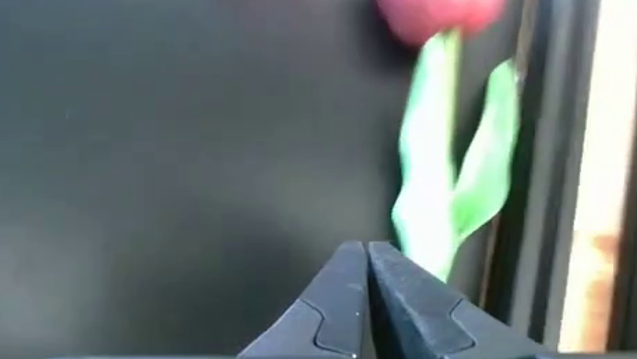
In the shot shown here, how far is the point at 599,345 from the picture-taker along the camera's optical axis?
0.516 feet

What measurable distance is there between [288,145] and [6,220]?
9.8 centimetres

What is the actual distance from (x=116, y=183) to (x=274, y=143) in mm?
56

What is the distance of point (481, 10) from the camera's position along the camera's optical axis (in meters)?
0.15

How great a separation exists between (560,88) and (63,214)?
0.604 feet

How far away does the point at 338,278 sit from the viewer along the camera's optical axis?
0.08m

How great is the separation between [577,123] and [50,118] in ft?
0.62

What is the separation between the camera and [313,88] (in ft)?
0.56

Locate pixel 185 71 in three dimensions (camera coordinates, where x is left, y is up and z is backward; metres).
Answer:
(0.048, 0.039, -0.167)

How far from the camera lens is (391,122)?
172mm

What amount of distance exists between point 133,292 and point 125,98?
6.8 cm

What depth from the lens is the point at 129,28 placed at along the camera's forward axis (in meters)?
0.17

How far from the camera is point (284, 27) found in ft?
0.57

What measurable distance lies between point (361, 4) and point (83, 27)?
102mm

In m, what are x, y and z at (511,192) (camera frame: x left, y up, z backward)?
(-0.071, -0.005, -0.165)

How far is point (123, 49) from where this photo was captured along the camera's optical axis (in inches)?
6.52

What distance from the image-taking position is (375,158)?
170 mm

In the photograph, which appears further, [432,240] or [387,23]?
[387,23]

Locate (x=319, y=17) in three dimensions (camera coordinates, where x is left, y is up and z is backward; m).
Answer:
(0.000, 0.062, -0.175)

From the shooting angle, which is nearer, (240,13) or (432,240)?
(432,240)
